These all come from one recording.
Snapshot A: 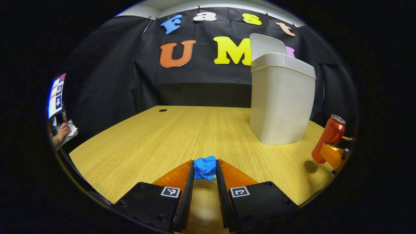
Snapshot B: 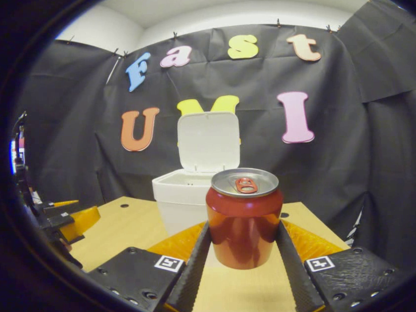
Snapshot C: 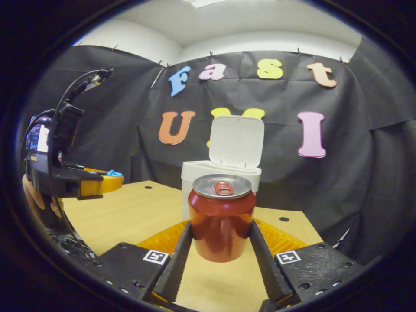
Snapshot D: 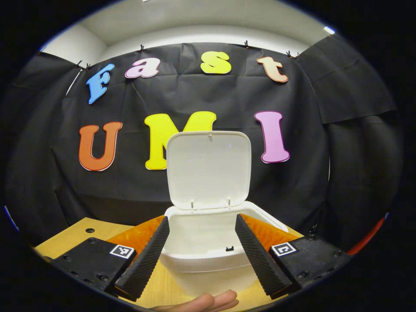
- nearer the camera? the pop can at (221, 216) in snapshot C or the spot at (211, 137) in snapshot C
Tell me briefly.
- The pop can at (221, 216) in snapshot C.
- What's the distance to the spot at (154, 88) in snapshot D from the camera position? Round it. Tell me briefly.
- Looks like 24 inches.
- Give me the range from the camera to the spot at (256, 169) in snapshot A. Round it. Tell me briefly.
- Around 7 inches.
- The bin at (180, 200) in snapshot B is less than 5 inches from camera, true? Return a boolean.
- False
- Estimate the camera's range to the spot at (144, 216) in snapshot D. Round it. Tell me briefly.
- Roughly 21 inches.
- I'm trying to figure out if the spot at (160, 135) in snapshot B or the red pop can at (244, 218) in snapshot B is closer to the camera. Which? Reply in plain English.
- The red pop can at (244, 218) in snapshot B, I think.
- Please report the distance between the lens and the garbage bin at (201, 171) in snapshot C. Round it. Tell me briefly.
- 13 inches.
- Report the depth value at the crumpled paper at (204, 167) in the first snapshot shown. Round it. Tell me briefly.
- 5 inches.
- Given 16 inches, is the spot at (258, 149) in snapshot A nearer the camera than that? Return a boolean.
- True
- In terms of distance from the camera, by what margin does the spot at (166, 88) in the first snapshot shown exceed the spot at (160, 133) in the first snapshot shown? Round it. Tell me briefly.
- By about 15 inches.
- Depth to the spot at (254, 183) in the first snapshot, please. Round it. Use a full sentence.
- The spot at (254, 183) in the first snapshot sits about 3 inches away.
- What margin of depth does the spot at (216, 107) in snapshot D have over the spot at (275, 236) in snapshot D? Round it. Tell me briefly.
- 21 inches, approximately.
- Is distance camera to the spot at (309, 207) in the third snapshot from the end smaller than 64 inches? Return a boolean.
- True
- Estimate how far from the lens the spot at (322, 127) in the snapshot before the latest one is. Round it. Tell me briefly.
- 22 inches from the camera.
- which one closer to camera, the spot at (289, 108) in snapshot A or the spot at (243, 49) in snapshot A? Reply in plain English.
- The spot at (289, 108) in snapshot A, by the look of it.
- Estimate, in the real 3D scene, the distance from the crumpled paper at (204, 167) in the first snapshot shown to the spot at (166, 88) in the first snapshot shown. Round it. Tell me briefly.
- Looks like 28 inches.
